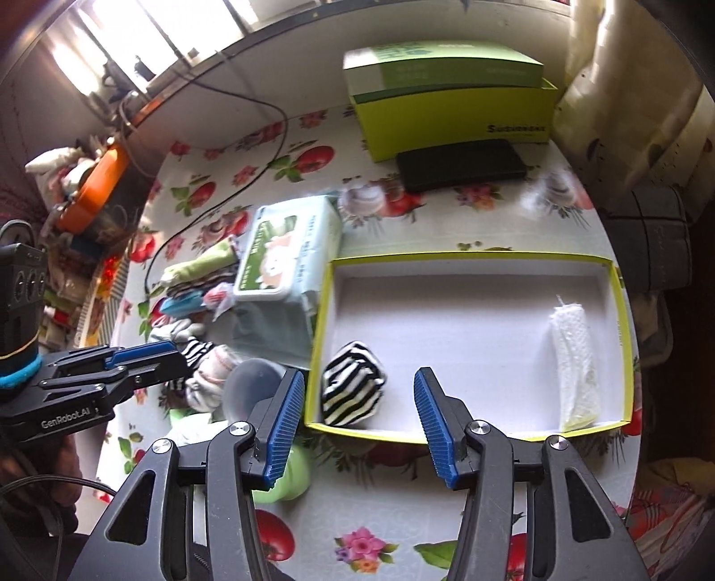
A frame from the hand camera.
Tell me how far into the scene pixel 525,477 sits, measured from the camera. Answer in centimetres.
6 centimetres

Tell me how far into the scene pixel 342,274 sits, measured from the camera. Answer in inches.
11 inches

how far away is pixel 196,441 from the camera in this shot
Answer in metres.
0.22 metres

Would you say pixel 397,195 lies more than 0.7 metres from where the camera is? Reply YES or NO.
NO

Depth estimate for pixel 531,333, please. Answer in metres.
0.21 metres

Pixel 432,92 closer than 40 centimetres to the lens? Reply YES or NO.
YES

